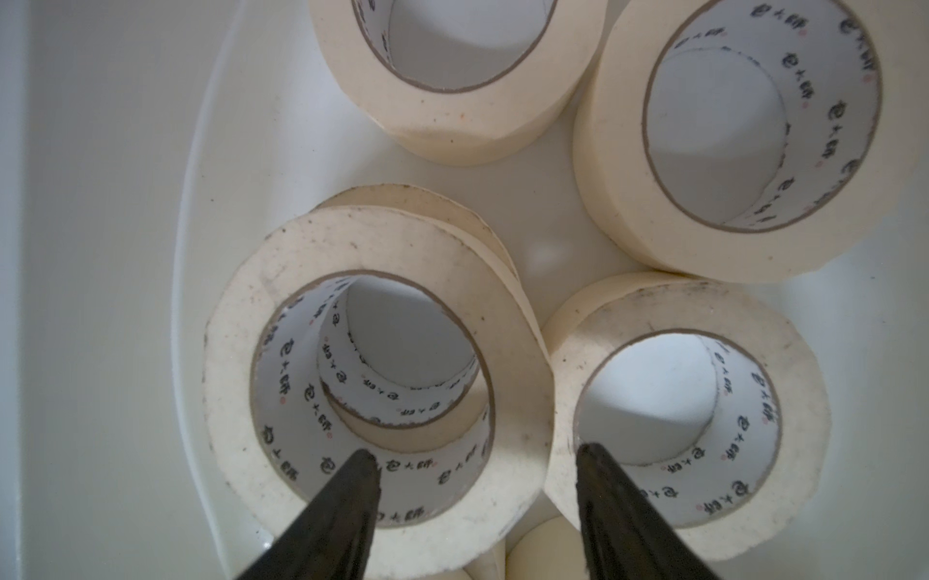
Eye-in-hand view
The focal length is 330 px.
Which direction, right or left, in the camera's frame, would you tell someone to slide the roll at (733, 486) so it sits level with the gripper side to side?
Left.
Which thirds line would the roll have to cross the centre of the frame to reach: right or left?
Left.
